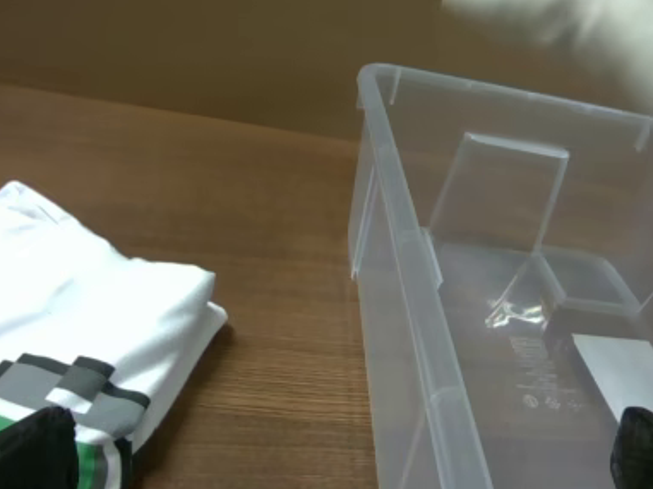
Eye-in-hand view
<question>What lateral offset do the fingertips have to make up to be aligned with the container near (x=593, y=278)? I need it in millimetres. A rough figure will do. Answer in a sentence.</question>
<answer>I need to move sideways to line up with the container, and the move is 206 millimetres right.</answer>
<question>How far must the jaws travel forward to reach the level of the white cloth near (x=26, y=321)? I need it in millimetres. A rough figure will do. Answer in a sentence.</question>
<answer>The axial distance from the jaws to the white cloth near (x=26, y=321) is 151 millimetres.</answer>
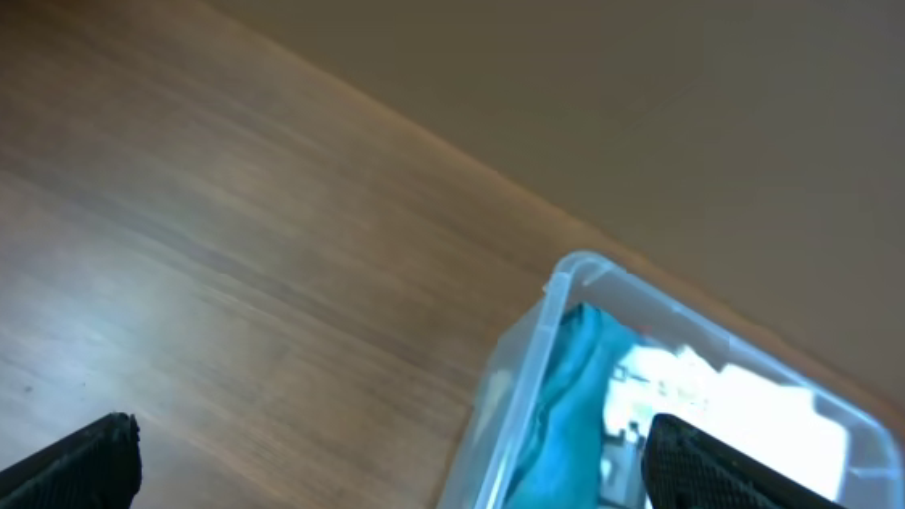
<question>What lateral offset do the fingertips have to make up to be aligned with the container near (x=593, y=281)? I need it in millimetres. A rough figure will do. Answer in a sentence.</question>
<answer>I need to move sideways to line up with the container, and the move is 141 millimetres right.</answer>
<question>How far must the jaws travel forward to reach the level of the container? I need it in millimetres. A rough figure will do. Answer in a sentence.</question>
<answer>The axial distance from the jaws to the container is 255 millimetres.</answer>
